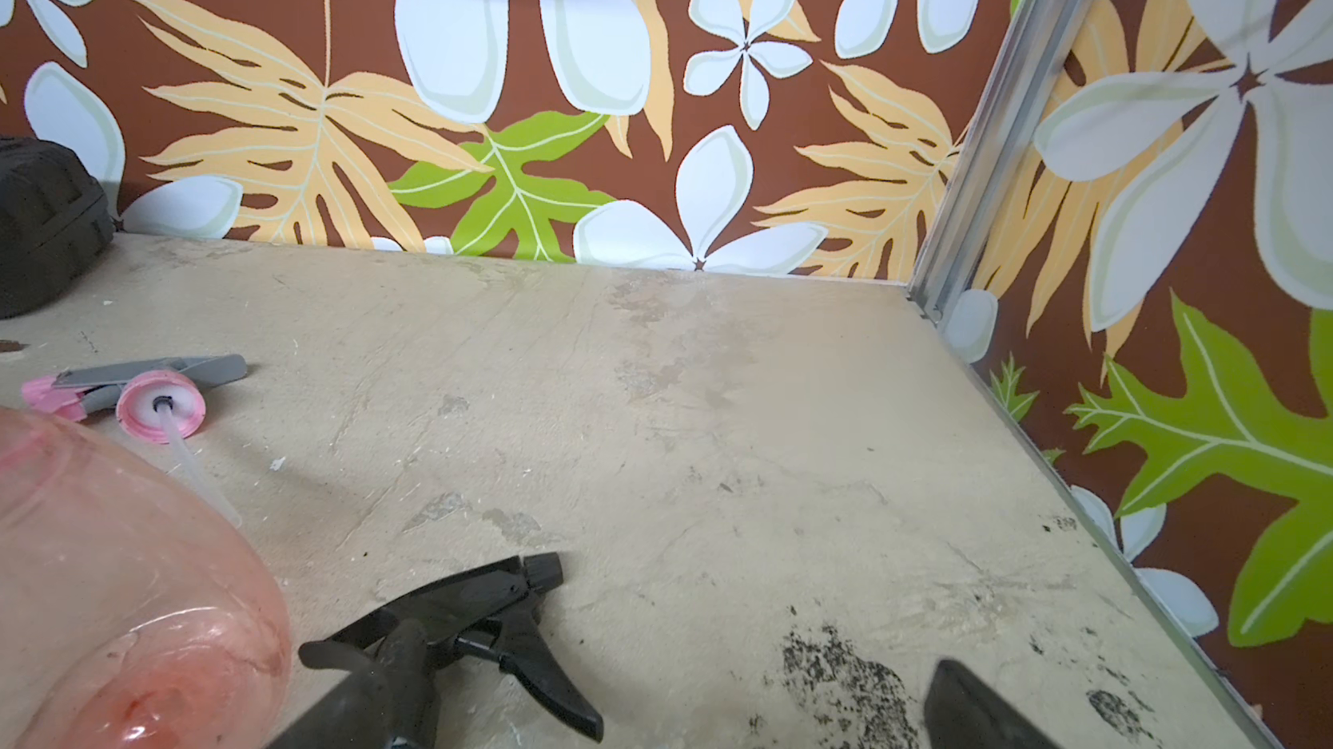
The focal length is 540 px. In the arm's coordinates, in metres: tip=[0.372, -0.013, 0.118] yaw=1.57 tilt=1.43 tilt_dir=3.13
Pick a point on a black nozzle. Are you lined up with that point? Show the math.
Black nozzle: pixel (471, 613)
Spot straight below the gripper: below the picture
Offset right in the picture ≈ -0.061 m
Offset up in the picture ≈ 0.068 m
Picture right, in the arm's axes = (cos(yaw), sin(yaw)) = (cos(1.57), sin(1.57)) = (0.001, 1.000)
Picture up, in the arm's axes = (-sin(yaw), cos(yaw)) = (-1.000, 0.001)
Move = offset right * picture right + offset up * picture up = -0.061 * (0.001, 1.000) + 0.068 * (-1.000, 0.001) = (-0.068, -0.061) m
New position = tip + move = (0.372, -0.013) + (-0.068, -0.061) = (0.304, -0.074) m
Distance to move = sqrt((-0.068)^2 + (-0.061)^2) = 0.091 m
Lined up (within 0.02 m)? 0.091 >= 0.02, so no
